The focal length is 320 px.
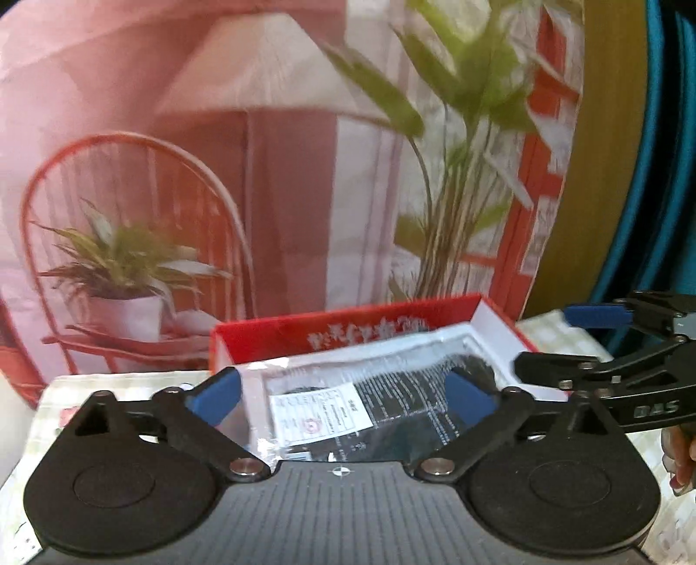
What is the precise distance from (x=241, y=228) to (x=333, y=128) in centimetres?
17.1

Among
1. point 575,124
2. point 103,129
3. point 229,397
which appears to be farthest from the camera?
point 575,124

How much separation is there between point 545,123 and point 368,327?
0.397 metres

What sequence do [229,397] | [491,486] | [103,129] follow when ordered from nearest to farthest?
[491,486], [229,397], [103,129]

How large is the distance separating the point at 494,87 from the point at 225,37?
13.40 inches

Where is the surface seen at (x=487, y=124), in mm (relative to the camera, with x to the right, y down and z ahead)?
(192, -219, 363)

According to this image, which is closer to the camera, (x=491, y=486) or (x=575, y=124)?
(x=491, y=486)

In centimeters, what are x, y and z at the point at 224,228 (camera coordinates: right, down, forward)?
(-15.5, -7.6, 39.6)

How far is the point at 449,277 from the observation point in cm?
48.0

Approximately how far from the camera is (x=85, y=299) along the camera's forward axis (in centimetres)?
39.9

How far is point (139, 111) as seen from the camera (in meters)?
0.289

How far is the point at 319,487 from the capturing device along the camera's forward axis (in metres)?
0.053

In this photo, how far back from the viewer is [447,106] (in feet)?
1.142

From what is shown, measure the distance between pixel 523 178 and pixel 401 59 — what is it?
0.815 ft

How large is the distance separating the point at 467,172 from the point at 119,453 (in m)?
0.451

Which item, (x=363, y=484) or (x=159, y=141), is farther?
(x=159, y=141)

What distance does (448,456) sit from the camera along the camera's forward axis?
0.061 m

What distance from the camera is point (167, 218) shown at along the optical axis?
372mm

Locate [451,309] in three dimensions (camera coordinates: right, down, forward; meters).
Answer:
(0.117, 0.024, 0.340)

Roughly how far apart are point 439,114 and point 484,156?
9.0cm

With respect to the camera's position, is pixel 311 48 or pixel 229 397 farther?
pixel 311 48

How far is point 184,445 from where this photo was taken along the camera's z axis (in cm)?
6.5

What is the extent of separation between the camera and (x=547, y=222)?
18.04 inches
